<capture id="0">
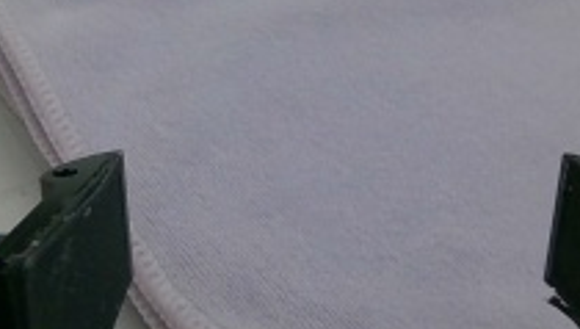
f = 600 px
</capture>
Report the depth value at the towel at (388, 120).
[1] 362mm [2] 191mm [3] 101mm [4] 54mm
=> [2] 191mm
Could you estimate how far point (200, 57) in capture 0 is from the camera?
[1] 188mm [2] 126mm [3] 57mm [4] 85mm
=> [1] 188mm
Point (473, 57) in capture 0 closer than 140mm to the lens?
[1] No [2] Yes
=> [1] No
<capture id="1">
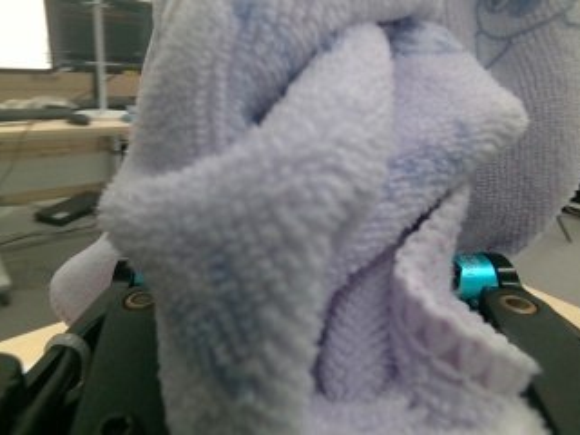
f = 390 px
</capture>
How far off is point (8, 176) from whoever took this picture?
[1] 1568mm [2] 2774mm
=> [1] 1568mm
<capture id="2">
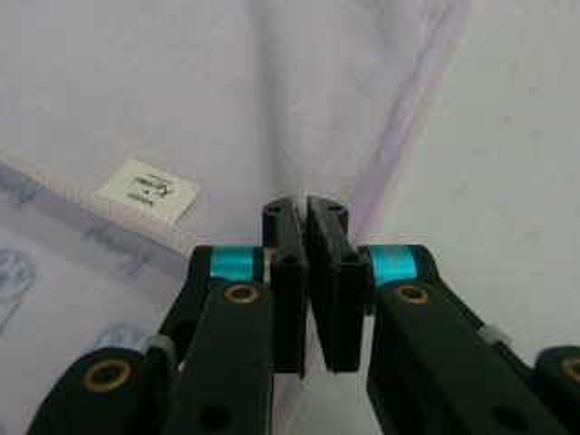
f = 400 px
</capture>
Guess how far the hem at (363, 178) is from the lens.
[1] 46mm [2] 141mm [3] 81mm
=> [2] 141mm
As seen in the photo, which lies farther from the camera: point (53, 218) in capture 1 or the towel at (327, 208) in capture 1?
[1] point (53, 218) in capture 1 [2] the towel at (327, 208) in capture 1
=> [1] point (53, 218) in capture 1
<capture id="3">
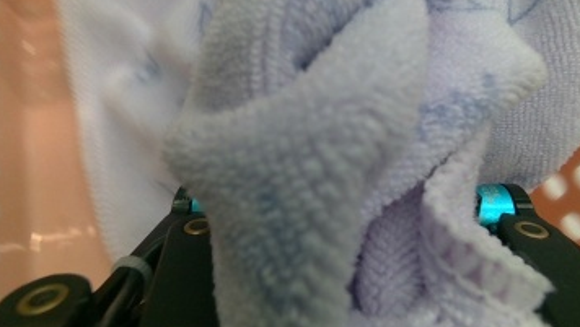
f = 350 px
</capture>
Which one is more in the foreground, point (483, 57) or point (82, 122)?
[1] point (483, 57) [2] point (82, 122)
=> [1] point (483, 57)
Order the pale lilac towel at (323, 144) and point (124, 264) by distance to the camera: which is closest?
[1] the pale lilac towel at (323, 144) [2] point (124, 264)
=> [1] the pale lilac towel at (323, 144)
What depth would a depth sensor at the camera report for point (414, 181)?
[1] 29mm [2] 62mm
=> [2] 62mm
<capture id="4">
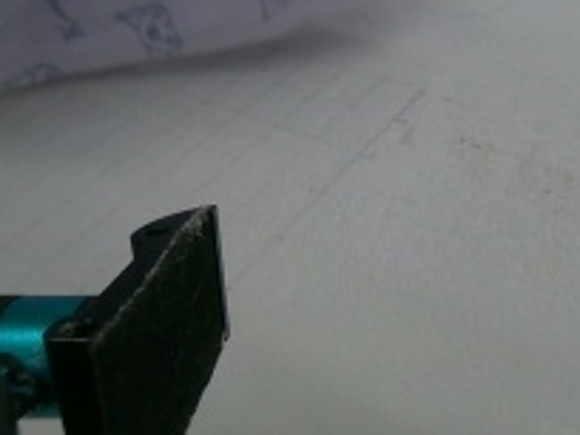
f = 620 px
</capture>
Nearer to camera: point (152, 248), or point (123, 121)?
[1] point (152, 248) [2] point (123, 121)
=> [1] point (152, 248)
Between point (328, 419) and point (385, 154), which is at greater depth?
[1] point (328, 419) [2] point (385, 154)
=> [2] point (385, 154)
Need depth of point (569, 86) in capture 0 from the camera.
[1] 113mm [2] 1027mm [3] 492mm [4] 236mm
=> [4] 236mm
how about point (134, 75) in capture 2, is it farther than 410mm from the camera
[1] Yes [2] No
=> [2] No
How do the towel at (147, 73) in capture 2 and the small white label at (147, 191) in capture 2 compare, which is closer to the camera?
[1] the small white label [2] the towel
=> [1] the small white label
